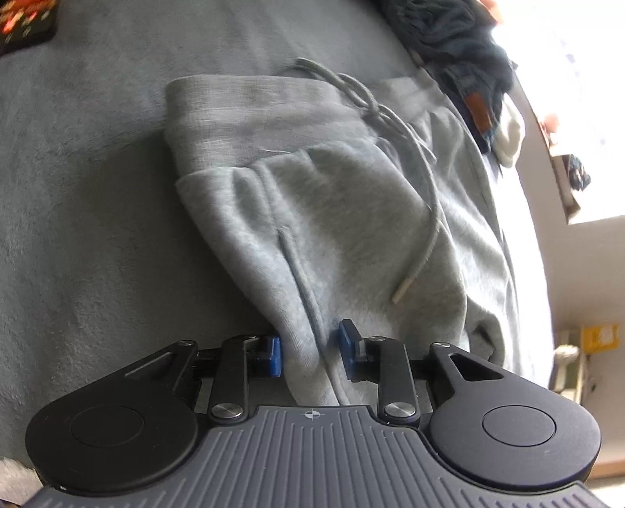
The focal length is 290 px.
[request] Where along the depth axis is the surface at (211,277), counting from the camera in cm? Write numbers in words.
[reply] Thirteen centimetres
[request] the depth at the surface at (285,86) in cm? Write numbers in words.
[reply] Fourteen centimetres
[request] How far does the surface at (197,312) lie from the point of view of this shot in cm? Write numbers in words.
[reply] Twelve centimetres
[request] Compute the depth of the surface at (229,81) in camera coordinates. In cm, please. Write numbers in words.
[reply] Twelve centimetres
